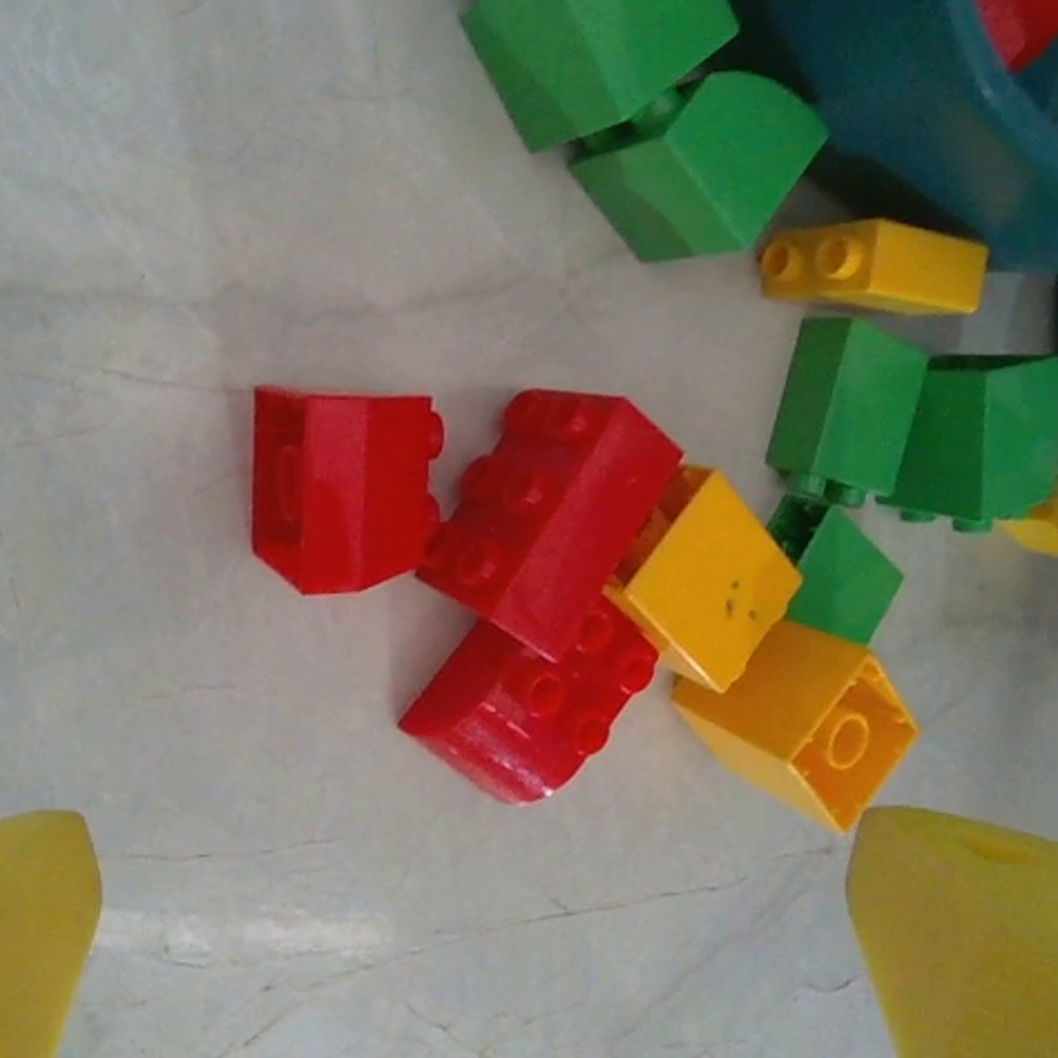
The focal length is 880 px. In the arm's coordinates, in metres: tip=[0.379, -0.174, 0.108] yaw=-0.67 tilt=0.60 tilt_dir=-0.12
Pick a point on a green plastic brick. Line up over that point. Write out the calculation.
Green plastic brick: pixel (574, 59)
Spot straight below the gripper: (240, 649)
Offset right in the image ≈ 0.053 m
Offset up in the image ≈ 0.105 m
Image right, in the arm's axes = (cos(yaw), sin(yaw)) = (cos(-0.67), sin(-0.67)) = (0.784, -0.621)
Image up, in the arm's axes = (-sin(yaw), cos(yaw)) = (0.621, 0.784)
Move = offset right * image right + offset up * image up = 0.053 * (0.784, -0.621) + 0.105 * (0.621, 0.784) = (0.107, 0.049) m
Goal = tip + move = (0.379, -0.174) + (0.107, 0.049) = (0.486, -0.125) m
Distance to move = sqrt(0.107^2 + 0.049^2) = 0.118 m
Already lined up (within 0.02 m)? 0.118 >= 0.02, so no
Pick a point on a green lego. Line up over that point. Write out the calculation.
Green lego: pixel (704, 166)
Spot straight below the gripper: (240, 649)
Offset right in the image ≈ 0.079 m
Offset up in the image ≈ 0.089 m
Image right, in the arm's axes = (cos(yaw), sin(yaw)) = (cos(-0.67), sin(-0.67)) = (0.784, -0.621)
Image up, in the arm's axes = (-sin(yaw), cos(yaw)) = (0.621, 0.784)
Move = offset right * image right + offset up * image up = 0.079 * (0.784, -0.621) + 0.089 * (0.621, 0.784) = (0.117, 0.021) m
Goal = tip + move = (0.379, -0.174) + (0.117, 0.021) = (0.496, -0.153) m
Distance to move = sqrt(0.117^2 + 0.021^2) = 0.119 m
Already lined up (within 0.02 m)? 0.119 >= 0.02, so no
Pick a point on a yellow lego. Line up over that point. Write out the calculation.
Yellow lego: pixel (876, 264)
Spot straight below the gripper: (240, 649)
Offset right in the image ≈ 0.128 m
Offset up in the image ≈ 0.075 m
Image right, in the arm's axes = (cos(yaw), sin(yaw)) = (cos(-0.67), sin(-0.67)) = (0.784, -0.621)
Image up, in the arm's axes = (-sin(yaw), cos(yaw)) = (0.621, 0.784)
Move = offset right * image right + offset up * image up = 0.128 * (0.784, -0.621) + 0.075 * (0.621, 0.784) = (0.147, -0.021) m
Goal = tip + move = (0.379, -0.174) + (0.147, -0.021) = (0.526, -0.195) m
Distance to move = sqrt(0.147^2 + (-0.021)^2) = 0.148 m
Already lined up (within 0.02 m)? 0.148 >= 0.02, so no
